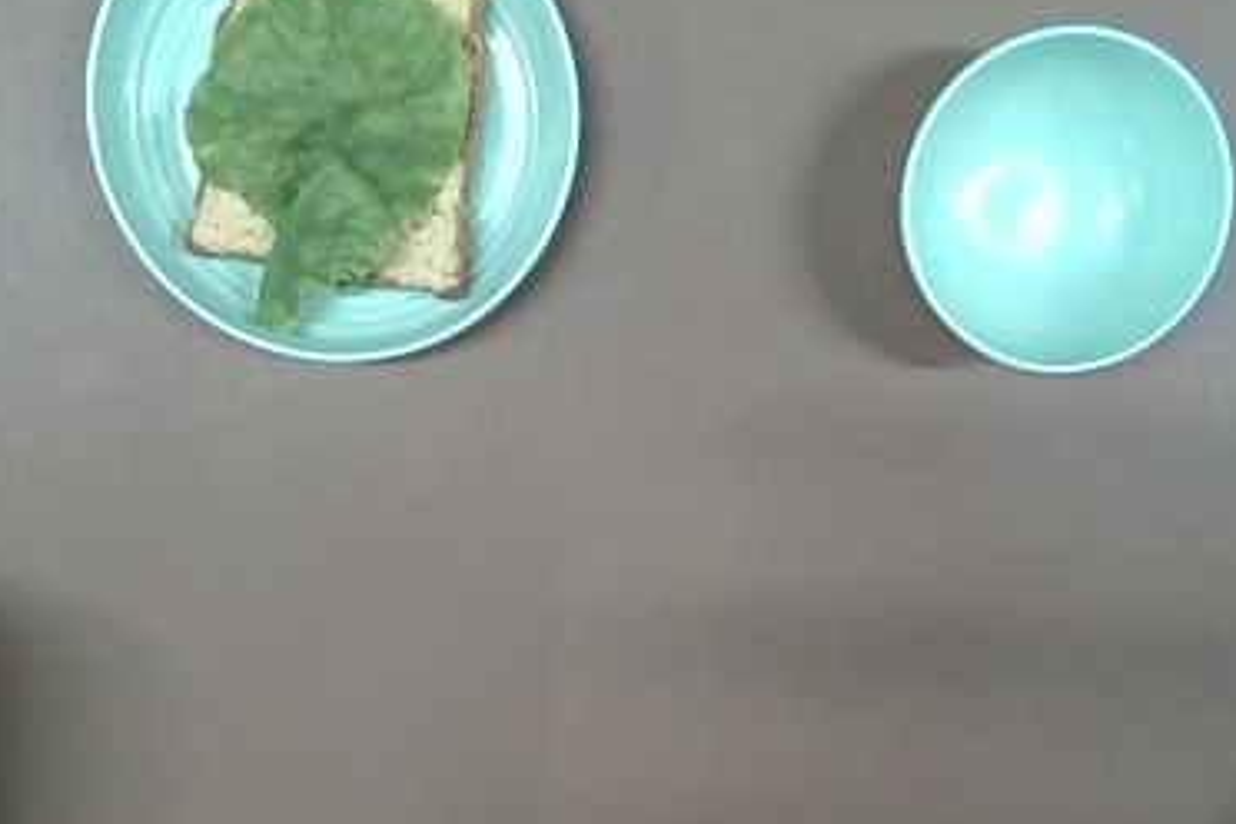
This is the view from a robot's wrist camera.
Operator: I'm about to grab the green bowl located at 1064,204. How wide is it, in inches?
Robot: Around 5.2 inches
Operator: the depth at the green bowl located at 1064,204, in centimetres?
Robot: Around 55.9 centimetres
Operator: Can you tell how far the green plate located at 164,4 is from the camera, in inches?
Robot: Around 20.7 inches
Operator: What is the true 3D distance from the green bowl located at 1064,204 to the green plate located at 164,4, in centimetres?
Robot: Around 38.9 centimetres
